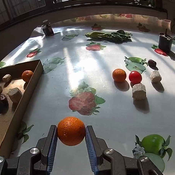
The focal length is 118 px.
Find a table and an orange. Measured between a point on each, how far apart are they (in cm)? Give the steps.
Table: at (110, 115), depth ≈ 20.7 cm
Orange: at (71, 131), depth ≈ 11.3 cm
Offset across the image ≈ 7.3 cm
Depth offset = 20.7 - 11.3 = 9.4 cm
Total distance = √(offset across the image² + depth offset²) = √(7.3² + 9.4²) = 11.9 cm
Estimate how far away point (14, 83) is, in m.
0.344
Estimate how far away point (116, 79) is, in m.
0.250
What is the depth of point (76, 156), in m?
0.170
